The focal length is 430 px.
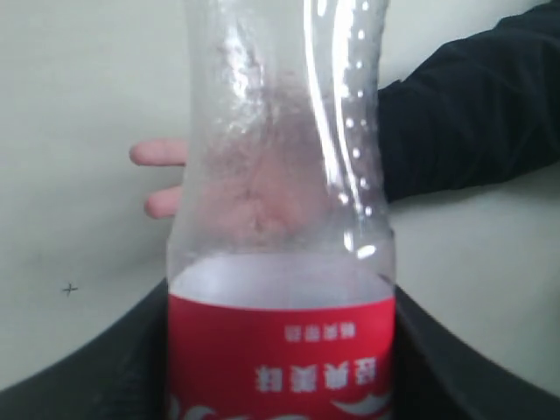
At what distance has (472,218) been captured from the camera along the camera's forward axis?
41.8 cm

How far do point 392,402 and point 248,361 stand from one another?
34 mm

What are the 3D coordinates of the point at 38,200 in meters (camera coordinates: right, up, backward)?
(-0.169, -0.007, -0.308)

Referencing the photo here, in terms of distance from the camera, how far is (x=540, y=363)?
39.2 centimetres

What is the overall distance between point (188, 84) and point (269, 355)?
0.33 metres

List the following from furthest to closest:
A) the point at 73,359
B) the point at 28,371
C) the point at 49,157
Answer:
the point at 49,157 > the point at 28,371 > the point at 73,359

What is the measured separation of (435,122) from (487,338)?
200 millimetres

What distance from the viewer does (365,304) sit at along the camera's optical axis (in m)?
0.08

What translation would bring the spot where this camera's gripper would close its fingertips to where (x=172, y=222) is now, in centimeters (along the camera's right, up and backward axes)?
(-8.3, 0.7, -21.2)

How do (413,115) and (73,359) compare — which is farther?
(413,115)

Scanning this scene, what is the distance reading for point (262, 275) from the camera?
8.6cm

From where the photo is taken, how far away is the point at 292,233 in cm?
9.3

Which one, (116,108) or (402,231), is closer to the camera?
(116,108)

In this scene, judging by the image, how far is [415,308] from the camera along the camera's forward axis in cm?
9.7

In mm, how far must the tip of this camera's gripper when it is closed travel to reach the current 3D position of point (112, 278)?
224

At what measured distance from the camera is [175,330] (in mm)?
88

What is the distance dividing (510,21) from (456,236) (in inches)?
7.99

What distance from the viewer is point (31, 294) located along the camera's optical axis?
0.950 ft

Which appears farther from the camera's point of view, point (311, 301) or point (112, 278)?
point (112, 278)

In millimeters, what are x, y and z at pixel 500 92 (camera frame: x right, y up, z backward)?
(179, 79, -351)

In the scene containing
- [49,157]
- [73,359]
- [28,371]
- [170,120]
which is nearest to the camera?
[73,359]

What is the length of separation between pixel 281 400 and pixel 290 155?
0.165 feet

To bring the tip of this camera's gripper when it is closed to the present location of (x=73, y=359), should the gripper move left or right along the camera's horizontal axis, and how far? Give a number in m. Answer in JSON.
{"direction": "left", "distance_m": 0.037}

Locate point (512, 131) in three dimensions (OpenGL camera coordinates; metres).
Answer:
(0.192, 0.049, -0.358)

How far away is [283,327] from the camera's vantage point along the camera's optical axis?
78mm

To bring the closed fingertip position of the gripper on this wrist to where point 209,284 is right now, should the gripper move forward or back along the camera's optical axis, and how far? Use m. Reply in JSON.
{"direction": "back", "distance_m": 0.032}

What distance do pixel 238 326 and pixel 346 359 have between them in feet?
0.07
